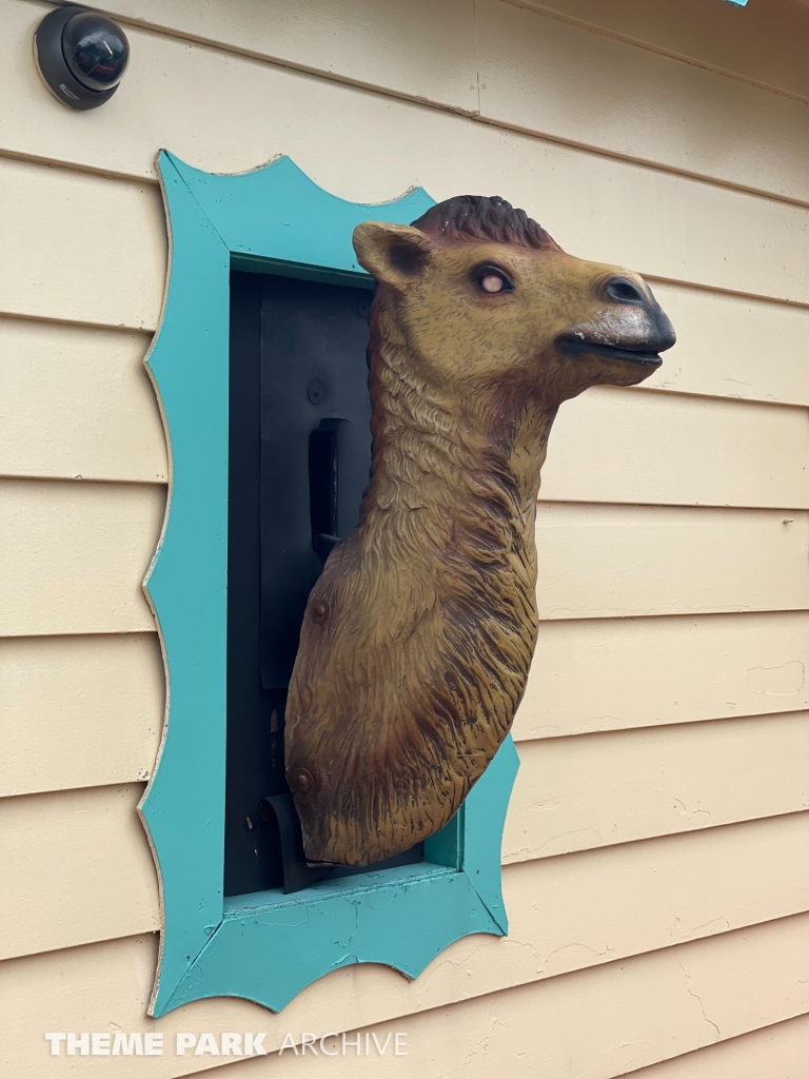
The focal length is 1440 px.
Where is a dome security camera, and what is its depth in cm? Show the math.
Position in the image: (80, 56)
Opposite edges: (58, 7), (102, 103)
Apparent span = sqrt((102 - 58)^2 + (103 - 7)^2) = 106 px
Actual span: about 11.7 cm
Distance from the camera = focal length * actual span / apparent span = 1440 * 11.7 / 106 = 158.9 cm
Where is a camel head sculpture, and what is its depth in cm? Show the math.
Position in the image: (448, 513)
Opposite edges: (351, 864), (524, 217)
Apparent span = sqrt((524 - 351)^2 + (864 - 217)^2) = 670 px
Actual span: about 75.7 cm
Distance from the camera = focal length * actual span / apparent span = 1440 * 75.7 / 670 = 162.7 cm
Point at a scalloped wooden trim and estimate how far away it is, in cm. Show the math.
Position in the image: (196, 636)
Opposite edges: (216, 177), (300, 986)
Apparent span = sqrt((300 - 216)^2 + (986 - 177)^2) = 813 px
Actual span: about 95.6 cm
Distance from the camera = focal length * actual span / apparent span = 1440 * 95.6 / 813 = 169.3 cm
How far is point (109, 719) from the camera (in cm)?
162.6
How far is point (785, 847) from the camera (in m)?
2.273
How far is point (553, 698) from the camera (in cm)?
200.5
